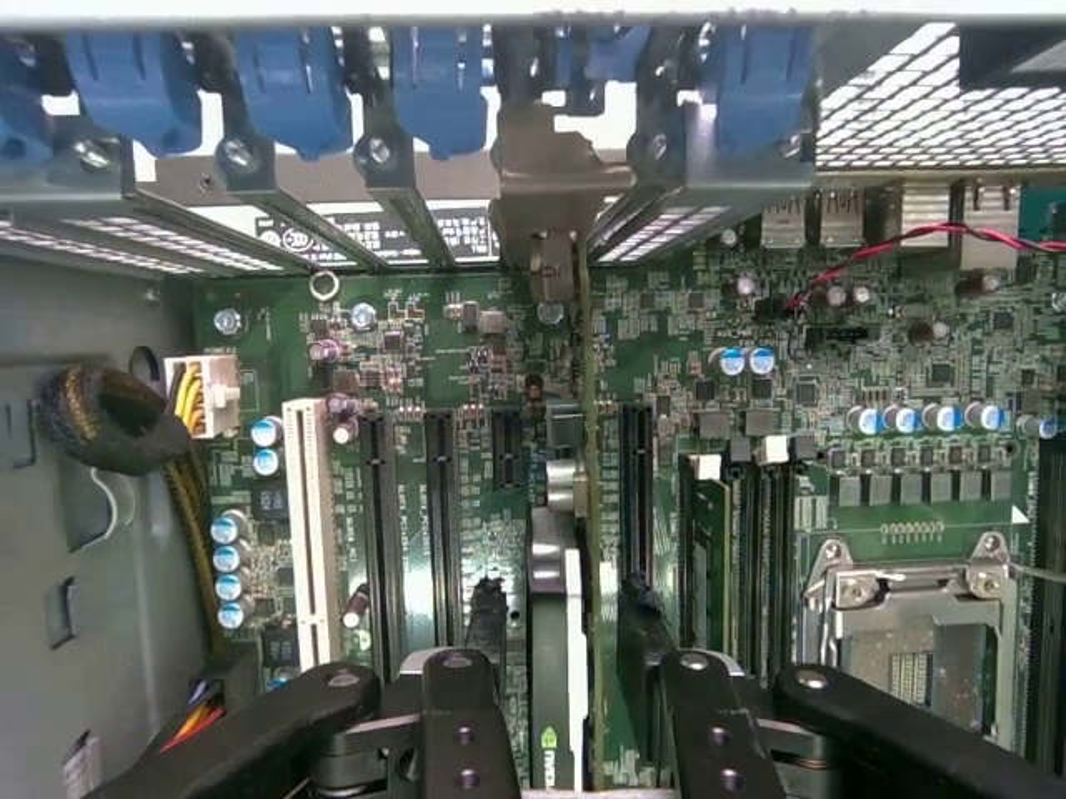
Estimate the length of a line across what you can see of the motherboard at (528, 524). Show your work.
Actual size ≈ 26.9 cm
Opposite edges: (217, 549), (1035, 484)
Size in the image = √((1035 - 217)² + (549 - 484)²) = 821 px
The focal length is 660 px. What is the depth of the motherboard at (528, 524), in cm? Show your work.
Distance = focal length · actual size / size in the image = 660 · 26.9 / 821 = 21.6 cm
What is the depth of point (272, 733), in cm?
8.9
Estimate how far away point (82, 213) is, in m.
0.101
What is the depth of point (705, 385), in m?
0.210
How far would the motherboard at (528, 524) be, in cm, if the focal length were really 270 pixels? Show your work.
Distance = focal length · actual size / size in the image = 270 · 26.9 / 821 = 8.8 cm
